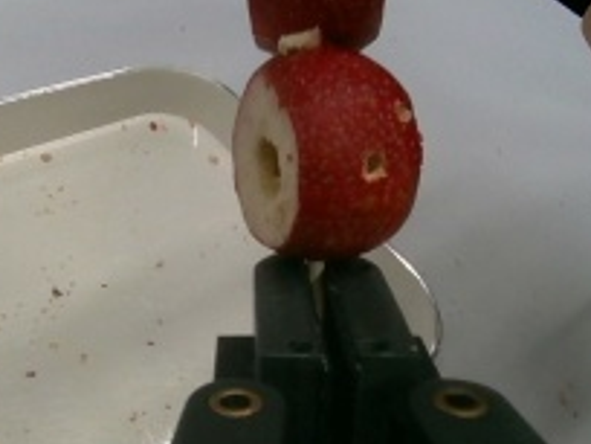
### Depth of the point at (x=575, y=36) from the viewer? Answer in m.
0.437 metres.

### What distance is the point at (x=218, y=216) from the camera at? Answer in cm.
22.0 centimetres.

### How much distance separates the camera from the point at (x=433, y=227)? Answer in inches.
10.2 inches.

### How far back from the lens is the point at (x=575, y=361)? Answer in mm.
233 millimetres.

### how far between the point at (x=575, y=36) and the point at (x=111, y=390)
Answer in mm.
395 millimetres.

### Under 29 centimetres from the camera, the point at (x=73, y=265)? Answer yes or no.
Yes.

